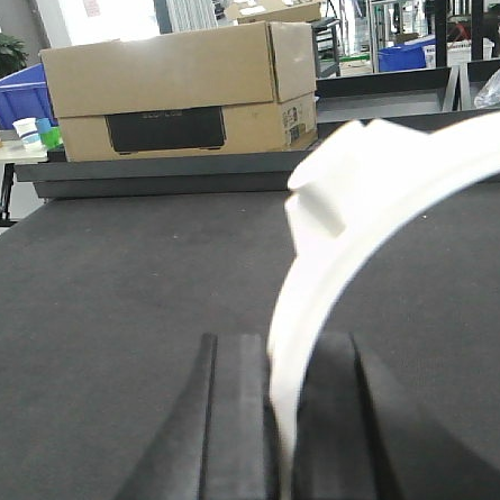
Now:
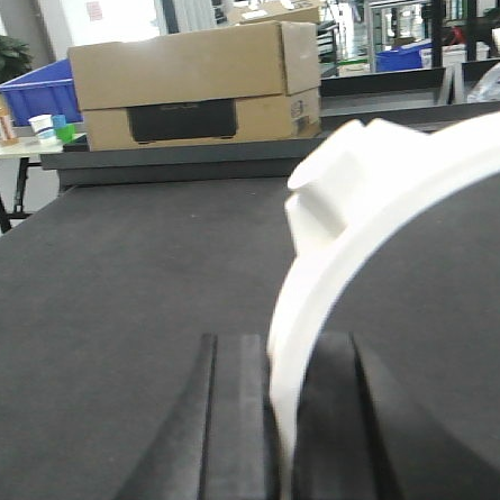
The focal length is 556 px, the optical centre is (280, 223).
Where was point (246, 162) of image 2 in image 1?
[235, 174]
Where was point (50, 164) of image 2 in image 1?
[24, 176]
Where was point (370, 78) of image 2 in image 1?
[371, 78]
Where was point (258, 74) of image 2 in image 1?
[247, 80]
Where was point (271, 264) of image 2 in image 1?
[257, 296]
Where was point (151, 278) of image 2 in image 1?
[123, 310]
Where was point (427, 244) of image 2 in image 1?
[431, 274]
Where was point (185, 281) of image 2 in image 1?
[161, 315]
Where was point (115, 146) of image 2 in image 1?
[94, 157]
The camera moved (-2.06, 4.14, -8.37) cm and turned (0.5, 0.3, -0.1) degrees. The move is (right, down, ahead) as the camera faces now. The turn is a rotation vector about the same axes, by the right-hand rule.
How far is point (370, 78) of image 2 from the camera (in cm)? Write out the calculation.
In image 1: (371, 78)
Lens distortion: small
Without the rotation = (371, 78) rotated by (-0.5, -0.3, 0.1) degrees = (368, 83)
Parallax in y = 83 − 78 = 5 px, too small to triangulate
Depth by eye ≈ 185.2 cm
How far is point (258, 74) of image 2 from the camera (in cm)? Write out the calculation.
In image 1: (247, 80)
Lens distortion: small
Without the rotation = (247, 80) rotated by (-0.5, -0.3, 0.1) degrees = (244, 85)
Parallax in x = 244 − 258 = -14 px
Pixels from centre = 244 − 280 = -36 px
Depth = (focal length × move right − pixels from centre × move ahead) ÷ parallax = (556 × (-2.06) − (-36) × (-8.37)) ÷ (-14) = (-1145.36 − 301.32) ÷ (-14) = -1446.68 ÷ (-14) = 103.3 cm
